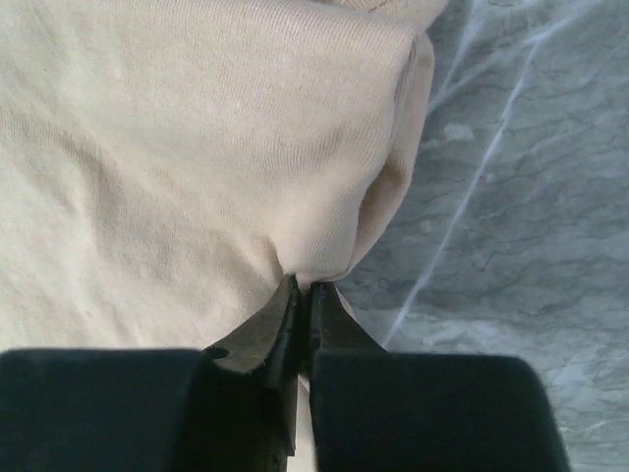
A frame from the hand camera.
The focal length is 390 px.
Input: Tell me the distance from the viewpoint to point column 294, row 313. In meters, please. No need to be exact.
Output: 0.10 m
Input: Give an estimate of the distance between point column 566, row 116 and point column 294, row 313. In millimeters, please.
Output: 100 mm
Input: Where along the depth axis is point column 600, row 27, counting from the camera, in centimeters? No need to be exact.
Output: 11 cm
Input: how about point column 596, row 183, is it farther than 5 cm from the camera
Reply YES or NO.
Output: YES
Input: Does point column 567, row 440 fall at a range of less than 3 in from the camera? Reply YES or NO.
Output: NO
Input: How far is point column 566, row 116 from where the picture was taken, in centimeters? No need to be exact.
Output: 12 cm
